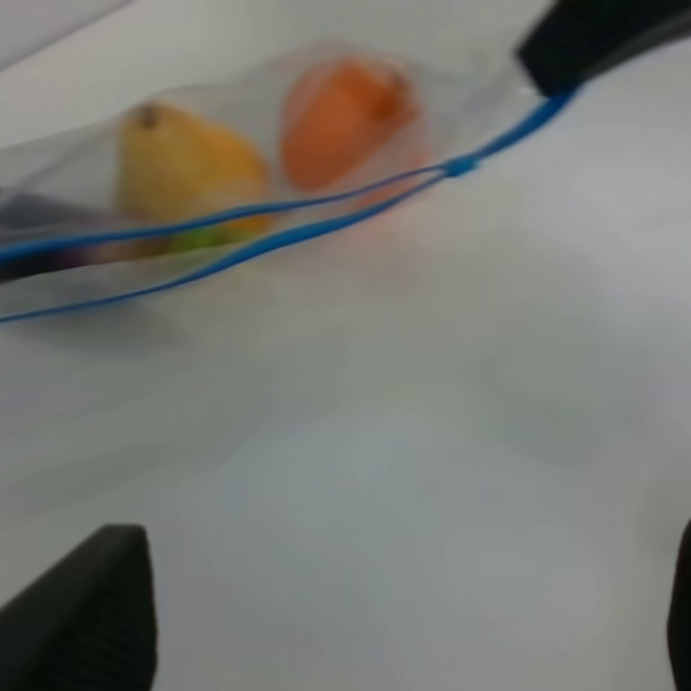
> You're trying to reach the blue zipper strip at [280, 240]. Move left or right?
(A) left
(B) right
A
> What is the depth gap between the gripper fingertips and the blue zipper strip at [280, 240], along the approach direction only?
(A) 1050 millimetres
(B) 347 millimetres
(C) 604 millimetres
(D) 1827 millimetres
B
